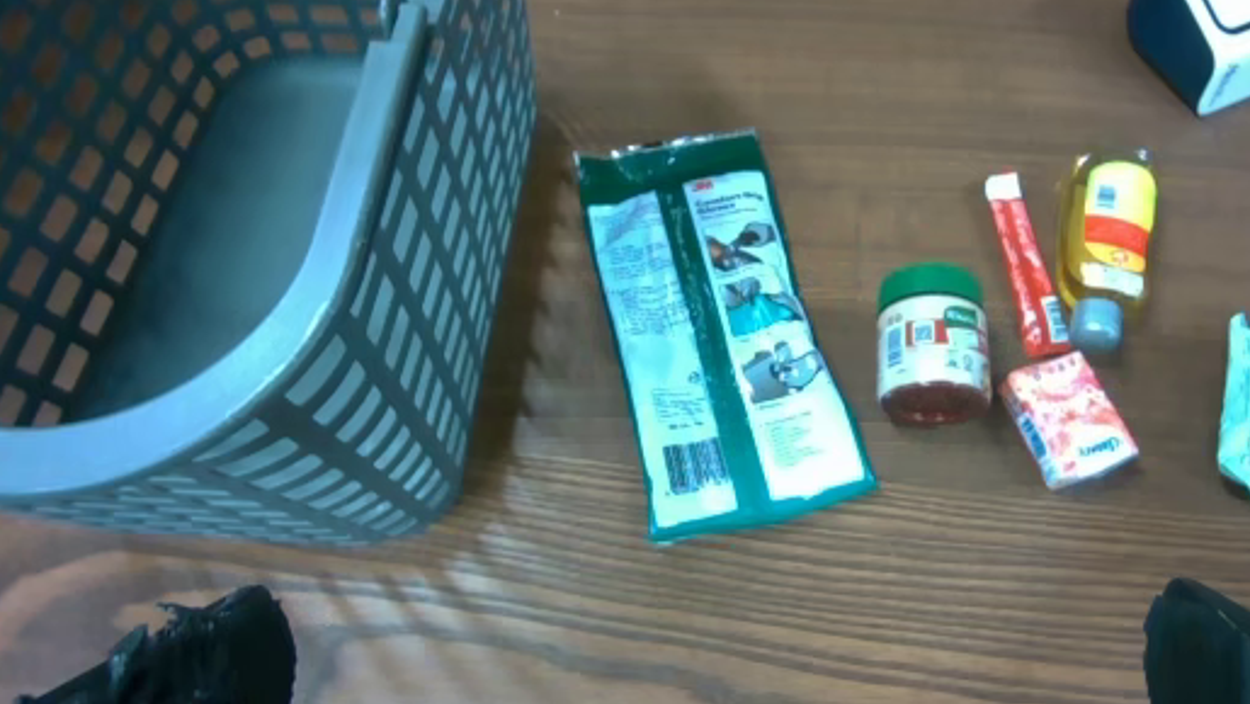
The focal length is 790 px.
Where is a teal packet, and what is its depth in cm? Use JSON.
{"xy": [743, 421], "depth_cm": 48.7}
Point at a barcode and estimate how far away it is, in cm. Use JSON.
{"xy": [695, 460], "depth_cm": 47.5}
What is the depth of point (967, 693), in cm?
43.7
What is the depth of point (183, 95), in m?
0.540
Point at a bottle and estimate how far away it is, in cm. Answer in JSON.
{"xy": [1110, 195], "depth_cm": 53.9}
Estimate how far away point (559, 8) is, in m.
0.669
